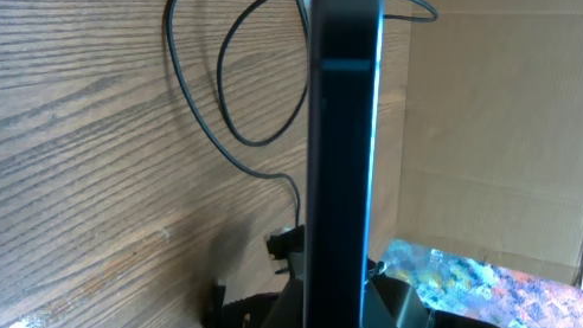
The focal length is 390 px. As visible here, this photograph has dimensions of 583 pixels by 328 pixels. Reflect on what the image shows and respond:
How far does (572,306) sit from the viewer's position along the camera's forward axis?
2.868ft

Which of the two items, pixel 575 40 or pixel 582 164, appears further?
pixel 582 164

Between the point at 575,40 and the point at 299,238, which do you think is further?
the point at 575,40

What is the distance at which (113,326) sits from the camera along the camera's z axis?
0.305m

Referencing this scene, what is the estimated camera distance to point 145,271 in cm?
32.4

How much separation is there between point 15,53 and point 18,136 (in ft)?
0.152

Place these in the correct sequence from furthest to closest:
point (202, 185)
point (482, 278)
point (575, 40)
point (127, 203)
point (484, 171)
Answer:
point (482, 278) > point (484, 171) > point (575, 40) > point (202, 185) > point (127, 203)

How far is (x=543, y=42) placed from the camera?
73.7 cm

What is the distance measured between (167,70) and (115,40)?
1.90 inches

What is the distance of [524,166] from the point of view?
0.830 m

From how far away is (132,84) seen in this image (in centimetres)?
28.5

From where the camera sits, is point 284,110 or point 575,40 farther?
point 575,40

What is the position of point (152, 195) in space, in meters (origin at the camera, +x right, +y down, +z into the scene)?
(-0.112, 0.026, 0.318)

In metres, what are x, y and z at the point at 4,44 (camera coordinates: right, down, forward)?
(-0.155, -0.065, 0.216)

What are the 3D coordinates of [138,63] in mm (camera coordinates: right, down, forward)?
(-111, -74, 286)

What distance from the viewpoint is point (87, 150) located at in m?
0.265

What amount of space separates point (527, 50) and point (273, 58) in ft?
2.011

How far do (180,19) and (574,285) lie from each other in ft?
3.315

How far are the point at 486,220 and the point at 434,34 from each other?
46.3 centimetres

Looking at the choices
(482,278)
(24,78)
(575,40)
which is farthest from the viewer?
(482,278)

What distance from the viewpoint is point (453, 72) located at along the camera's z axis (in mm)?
845

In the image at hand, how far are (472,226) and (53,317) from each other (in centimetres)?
91.3

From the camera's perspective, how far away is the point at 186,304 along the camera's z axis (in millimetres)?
374
